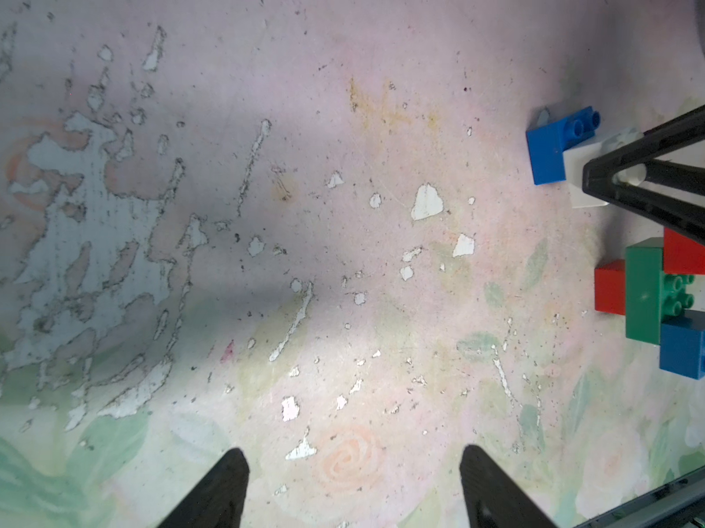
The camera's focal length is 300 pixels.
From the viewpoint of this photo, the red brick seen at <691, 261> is 17.3 centimetres away.
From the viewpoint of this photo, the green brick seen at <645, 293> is 19.6 centimetres away.
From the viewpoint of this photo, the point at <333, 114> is 14.2 centimetres away.
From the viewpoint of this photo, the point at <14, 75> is 10.3 centimetres away.
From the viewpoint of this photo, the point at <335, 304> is 15.0 centimetres away.
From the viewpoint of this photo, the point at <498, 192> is 18.2 centimetres away.
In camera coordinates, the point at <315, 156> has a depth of 14.0 centimetres.
